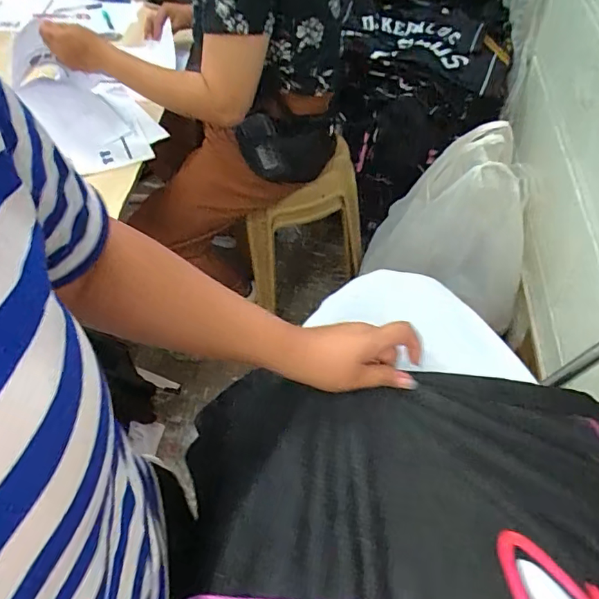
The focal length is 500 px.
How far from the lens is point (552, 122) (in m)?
0.980

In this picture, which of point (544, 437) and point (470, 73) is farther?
point (470, 73)

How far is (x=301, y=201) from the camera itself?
1.138 m

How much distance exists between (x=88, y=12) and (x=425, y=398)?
1.360 metres

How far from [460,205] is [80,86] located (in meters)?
0.859

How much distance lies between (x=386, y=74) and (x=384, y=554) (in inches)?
43.47

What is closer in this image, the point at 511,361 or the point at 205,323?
the point at 205,323

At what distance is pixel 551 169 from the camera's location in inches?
42.25

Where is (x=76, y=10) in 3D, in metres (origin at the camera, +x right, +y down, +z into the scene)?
(-0.593, -0.768, 1.320)

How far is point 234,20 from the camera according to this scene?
0.804 metres

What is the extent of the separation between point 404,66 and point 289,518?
109.4cm

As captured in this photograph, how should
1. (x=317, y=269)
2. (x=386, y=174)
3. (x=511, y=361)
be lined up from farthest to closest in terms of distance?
(x=317, y=269) > (x=386, y=174) > (x=511, y=361)

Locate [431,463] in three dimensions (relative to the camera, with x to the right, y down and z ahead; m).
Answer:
(0.116, 0.144, 0.435)

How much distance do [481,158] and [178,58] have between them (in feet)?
2.319

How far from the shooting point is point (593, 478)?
1.399 ft

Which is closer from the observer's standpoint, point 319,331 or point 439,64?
point 319,331

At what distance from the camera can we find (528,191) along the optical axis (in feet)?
3.723

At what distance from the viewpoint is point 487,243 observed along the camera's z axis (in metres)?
1.049

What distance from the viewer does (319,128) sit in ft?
3.359

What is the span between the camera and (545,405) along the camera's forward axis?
0.473 m

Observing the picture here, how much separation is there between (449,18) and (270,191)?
1.895 feet

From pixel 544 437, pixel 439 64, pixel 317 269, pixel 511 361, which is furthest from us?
pixel 317 269

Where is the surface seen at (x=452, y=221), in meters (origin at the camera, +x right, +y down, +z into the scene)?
(0.329, -0.167, 1.067)
